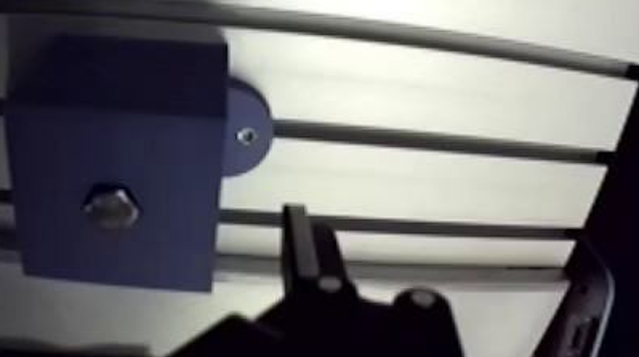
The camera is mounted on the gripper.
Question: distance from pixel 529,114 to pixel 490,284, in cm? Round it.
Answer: 10 centimeters.

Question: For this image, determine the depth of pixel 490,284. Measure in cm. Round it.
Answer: 33 centimeters.

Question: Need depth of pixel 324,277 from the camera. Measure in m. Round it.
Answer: 0.13 meters.

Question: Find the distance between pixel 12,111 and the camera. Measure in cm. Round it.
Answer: 18 centimeters.

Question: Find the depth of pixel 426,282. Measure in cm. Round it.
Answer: 32 centimeters.

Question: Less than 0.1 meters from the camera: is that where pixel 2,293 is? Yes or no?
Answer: No.

